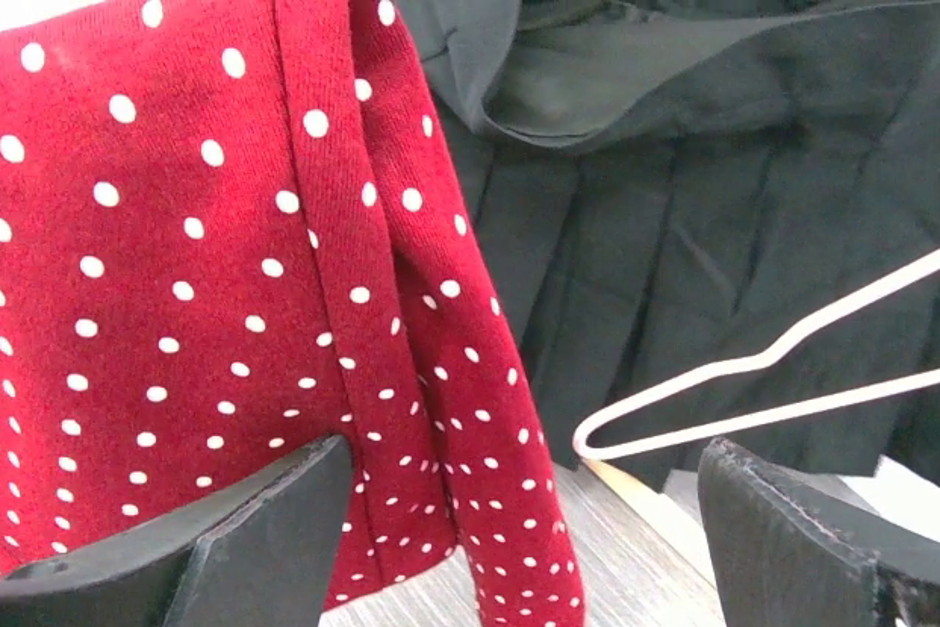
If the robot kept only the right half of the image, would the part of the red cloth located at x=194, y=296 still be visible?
no
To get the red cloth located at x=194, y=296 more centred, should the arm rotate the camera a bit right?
no
